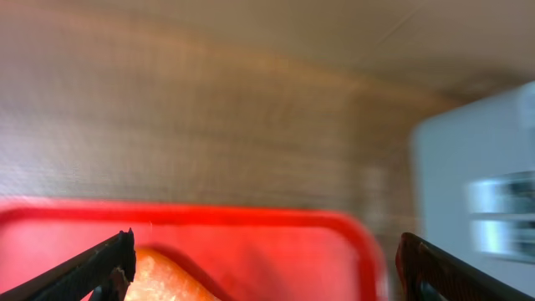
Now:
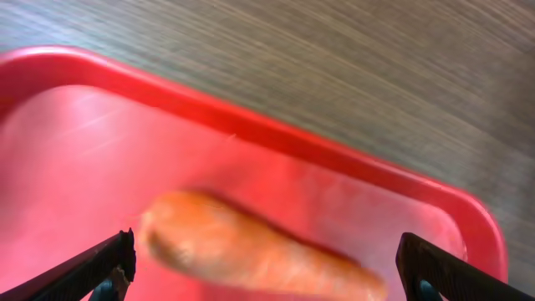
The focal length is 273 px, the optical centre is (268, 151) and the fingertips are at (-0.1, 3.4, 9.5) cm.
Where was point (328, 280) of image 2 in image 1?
out of view
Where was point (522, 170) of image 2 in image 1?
[379, 178]
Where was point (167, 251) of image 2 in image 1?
out of view
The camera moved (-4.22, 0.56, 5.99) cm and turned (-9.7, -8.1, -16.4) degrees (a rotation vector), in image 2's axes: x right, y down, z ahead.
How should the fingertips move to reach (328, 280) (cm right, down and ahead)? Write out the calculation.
Match in image 1: out of view, so can't triangulate
Estimated depth ≈ 13.9 cm
Right of the camera = (x - centre x) · depth / focal length = (328 - 268) · 13.9 / 273 = 3.1 cm
Down from the camera = (y - centre y) · depth / focal length = (280 - 151) · 13.9 / 273 = 6.6 cm
From the fingertips = (right, down, depth) - fingertips = (3.1, 6.6, 13.9) - (-0.1, 3.4, 9.5) = (3.2, 3.2, 4.4) cm
Between the fingers? no
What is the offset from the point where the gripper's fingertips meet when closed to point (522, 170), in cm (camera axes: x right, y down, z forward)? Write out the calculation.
Match in image 1: (379, 178)
Lens distortion: small
Without the rotation = (379, 178) rotated by (9.7, 8.1, 16.4) degrees = (418, 170)
Disparity in x = 418 - 522 = -104 px
Pixels from centre = 418 - 268 = 150 px
Depth = (focal length · move right - pixels from centre · move ahead) / disparity = (273 · (-4.22) - 150 · 5.99) / (-104) = (-1152.06 - 898.5) / (-104) = -2050.56 / (-104) = 19.7 cm
Right of the camera ≈ 18.7 cm
Down from the camera ≈ 1.4 cm
From the fingertips = (right, down, depth) - fingertips = (18.7, 1.4, 19.7) - (-0.1, 3.4, 9.5) = (18.8, -2.0, 10.2) cm
Between the fingers? no
